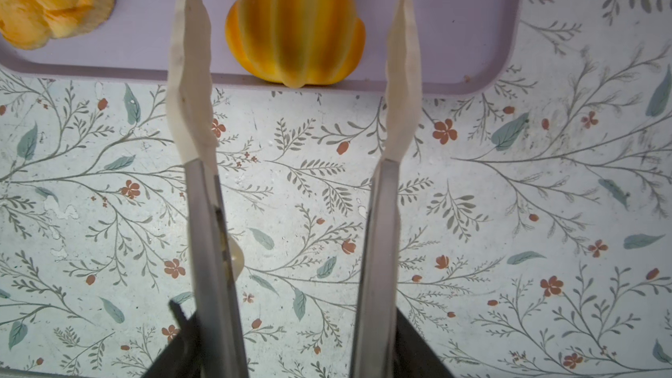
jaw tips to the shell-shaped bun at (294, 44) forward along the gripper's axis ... 10 centimeters
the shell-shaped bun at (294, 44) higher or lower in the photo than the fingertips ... higher
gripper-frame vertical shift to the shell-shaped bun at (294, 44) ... up: 8 centimeters
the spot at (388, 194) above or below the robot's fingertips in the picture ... above
